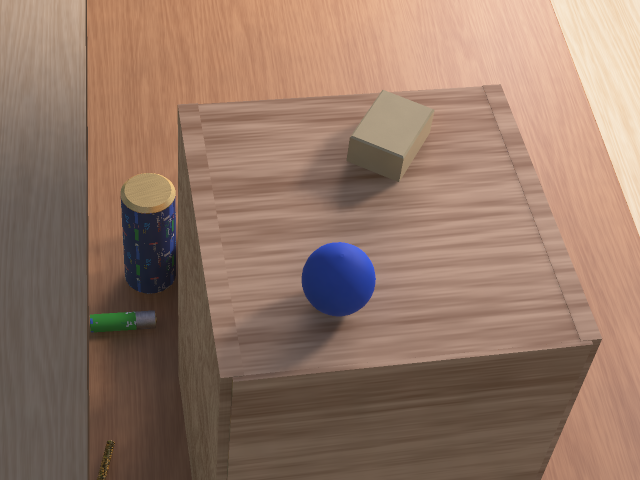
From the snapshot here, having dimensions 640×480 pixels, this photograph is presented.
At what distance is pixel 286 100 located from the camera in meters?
0.97

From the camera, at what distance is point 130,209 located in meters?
1.19

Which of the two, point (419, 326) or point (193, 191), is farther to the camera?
point (193, 191)

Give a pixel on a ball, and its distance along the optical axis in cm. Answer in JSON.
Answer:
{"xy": [338, 279], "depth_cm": 79.9}

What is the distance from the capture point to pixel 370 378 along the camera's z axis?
0.82 m

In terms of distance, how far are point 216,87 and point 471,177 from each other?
63.5 centimetres

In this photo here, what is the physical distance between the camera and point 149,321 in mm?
1249

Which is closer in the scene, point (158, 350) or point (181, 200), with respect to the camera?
point (181, 200)

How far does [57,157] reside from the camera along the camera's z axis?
2237 millimetres

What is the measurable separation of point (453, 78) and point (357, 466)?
752mm

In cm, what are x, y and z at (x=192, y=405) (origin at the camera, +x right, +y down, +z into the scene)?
(-10.9, 14.2, 106.8)

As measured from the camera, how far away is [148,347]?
1247 mm

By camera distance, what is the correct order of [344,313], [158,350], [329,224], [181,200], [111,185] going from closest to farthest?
1. [344,313]
2. [329,224]
3. [181,200]
4. [158,350]
5. [111,185]

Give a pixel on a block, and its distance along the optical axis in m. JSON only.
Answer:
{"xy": [390, 135], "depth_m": 0.912}

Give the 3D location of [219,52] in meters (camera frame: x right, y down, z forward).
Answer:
(-0.125, -0.233, 1.544)

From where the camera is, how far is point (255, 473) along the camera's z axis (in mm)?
888

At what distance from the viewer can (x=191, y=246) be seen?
93.6cm

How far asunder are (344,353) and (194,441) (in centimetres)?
31.1

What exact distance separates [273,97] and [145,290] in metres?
0.34
